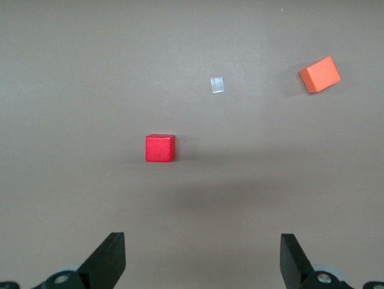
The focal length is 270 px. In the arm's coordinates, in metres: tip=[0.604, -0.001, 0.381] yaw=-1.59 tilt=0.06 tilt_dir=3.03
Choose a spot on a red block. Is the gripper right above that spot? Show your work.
Red block: at (160, 147)
Where the gripper would land: (216, 142)
Offset right in the image ≈ -0.104 m
Offset up in the image ≈ 0.001 m
Image right, in the arm's axes = (cos(yaw), sin(yaw)) = (cos(-1.59), sin(-1.59)) = (-0.019, -1.000)
Image up, in the arm's axes = (-sin(yaw), cos(yaw)) = (1.000, -0.019)
Move = offset right × image right + offset up × image up = -0.104 × (-0.019, -1.000) + 0.001 × (1.000, -0.019) = (0.003, 0.104) m
Target = tip + move = (0.604, -0.001) + (0.003, 0.104) = (0.607, 0.103) m
Length of the move = √(0.003² + 0.104²) = 0.104 m
Lined up (within 0.02 m)? 0.104 ≥ 0.02, so no
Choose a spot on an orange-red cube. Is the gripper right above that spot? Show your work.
Orange-red cube: at (319, 74)
Where the gripper would land: (216, 142)
Offset right in the image ≈ 0.191 m
Offset up in the image ≈ 0.127 m
Image right, in the arm's axes = (cos(yaw), sin(yaw)) = (cos(-1.59), sin(-1.59)) = (-0.019, -1.000)
Image up, in the arm's axes = (-sin(yaw), cos(yaw)) = (1.000, -0.019)
Move = offset right × image right + offset up × image up = 0.191 × (-0.019, -1.000) + 0.127 × (1.000, -0.019) = (0.123, -0.193) m
Target = tip + move = (0.604, -0.001) + (0.123, -0.193) = (0.727, -0.194) m
Length of the move = √(0.123² + (-0.193)²) = 0.229 m
Lined up (within 0.02 m)? 0.229 ≥ 0.02, so no
